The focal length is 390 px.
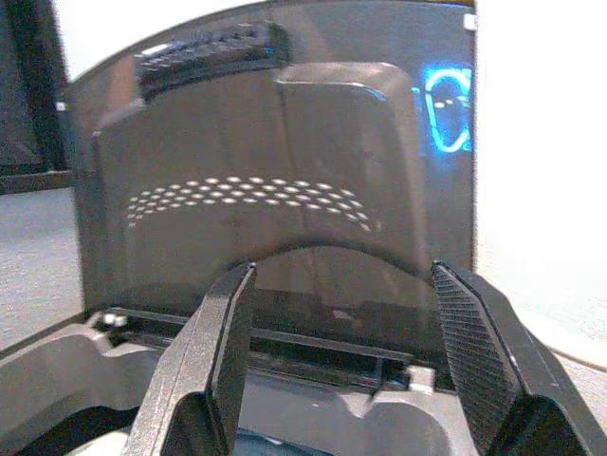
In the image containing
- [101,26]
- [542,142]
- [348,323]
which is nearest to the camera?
[348,323]

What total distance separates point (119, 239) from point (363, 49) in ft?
1.074

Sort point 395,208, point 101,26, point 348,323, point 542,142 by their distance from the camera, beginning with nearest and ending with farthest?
point 395,208 → point 348,323 → point 542,142 → point 101,26

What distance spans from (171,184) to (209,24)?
0.499ft

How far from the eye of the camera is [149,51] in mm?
344

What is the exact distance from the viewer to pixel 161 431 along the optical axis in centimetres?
6.1

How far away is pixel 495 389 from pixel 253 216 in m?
0.285

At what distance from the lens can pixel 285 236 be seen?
0.333m

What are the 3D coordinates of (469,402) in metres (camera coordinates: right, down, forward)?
(0.037, 0.040, 0.085)

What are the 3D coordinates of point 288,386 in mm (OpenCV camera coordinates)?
(-13, 138, 326)

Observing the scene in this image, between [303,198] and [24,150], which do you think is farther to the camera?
[24,150]

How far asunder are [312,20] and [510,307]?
0.256 m

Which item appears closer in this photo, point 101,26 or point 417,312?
point 417,312

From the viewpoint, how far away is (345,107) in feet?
0.916

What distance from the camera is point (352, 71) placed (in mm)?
271

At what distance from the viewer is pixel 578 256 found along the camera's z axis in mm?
374

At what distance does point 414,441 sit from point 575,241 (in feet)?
0.844

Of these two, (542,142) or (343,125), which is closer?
(343,125)

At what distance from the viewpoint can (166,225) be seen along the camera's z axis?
39.5 centimetres

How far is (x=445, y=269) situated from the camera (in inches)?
4.10

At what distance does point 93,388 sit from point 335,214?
0.337 m

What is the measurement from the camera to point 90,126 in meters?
0.418

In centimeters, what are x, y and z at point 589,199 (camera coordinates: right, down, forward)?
(26.8, -2.3, 35.9)
